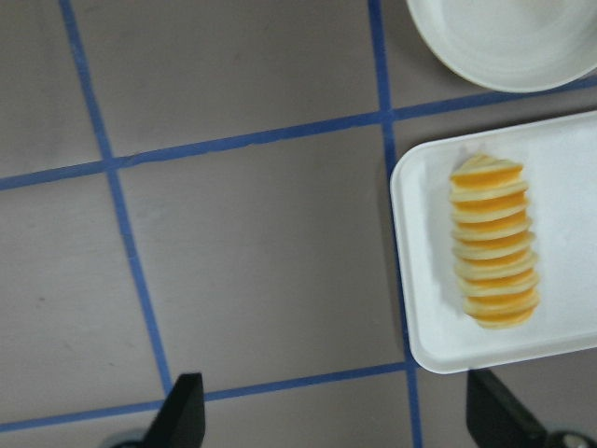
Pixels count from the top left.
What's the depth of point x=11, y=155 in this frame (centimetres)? about 36.5 centimetres
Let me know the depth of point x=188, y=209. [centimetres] about 38.0 centimetres
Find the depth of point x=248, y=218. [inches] about 15.1 inches
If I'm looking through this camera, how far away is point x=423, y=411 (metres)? about 0.440 metres
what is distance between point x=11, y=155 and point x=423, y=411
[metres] about 0.451 metres
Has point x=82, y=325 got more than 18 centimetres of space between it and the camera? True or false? true
